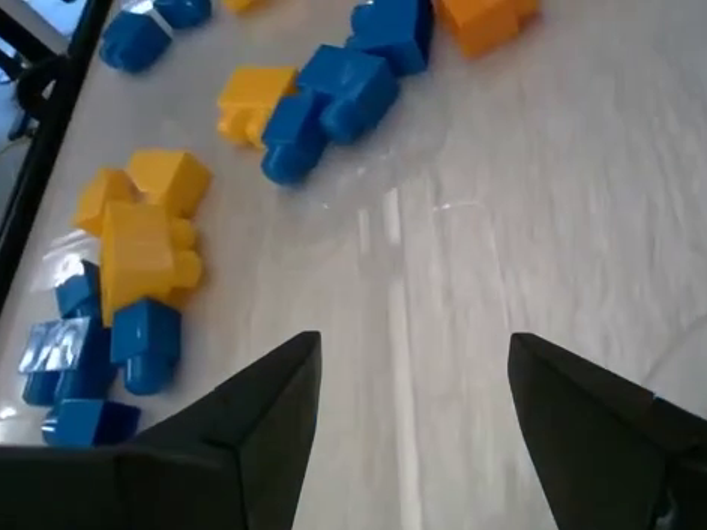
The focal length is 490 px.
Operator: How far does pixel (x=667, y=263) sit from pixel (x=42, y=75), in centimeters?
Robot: 64.3 cm.
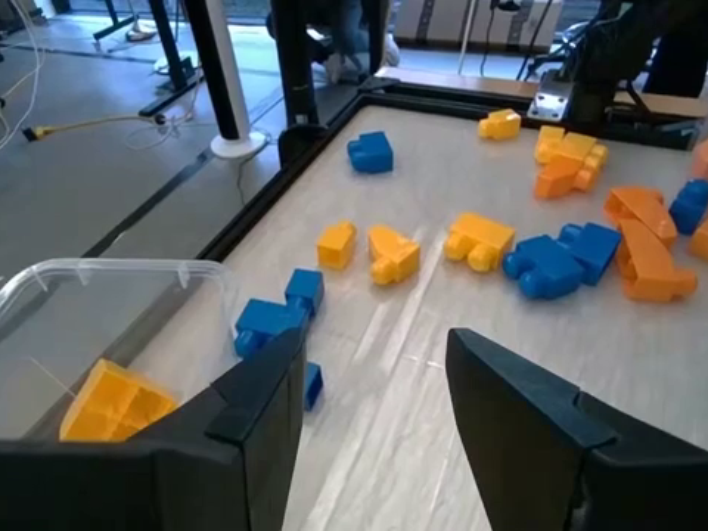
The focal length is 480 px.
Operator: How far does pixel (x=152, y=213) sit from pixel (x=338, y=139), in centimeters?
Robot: 161.4 cm.
